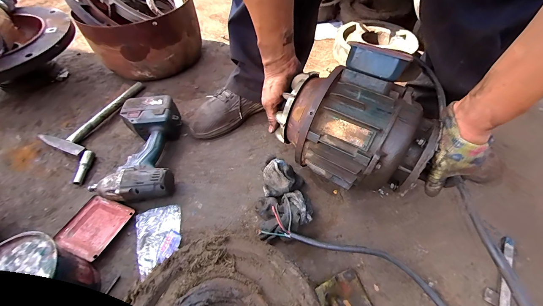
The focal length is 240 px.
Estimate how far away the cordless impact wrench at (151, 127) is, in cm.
51.0
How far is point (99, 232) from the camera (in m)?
0.43
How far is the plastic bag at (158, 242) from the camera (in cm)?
42.0
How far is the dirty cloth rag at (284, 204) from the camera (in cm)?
44.2
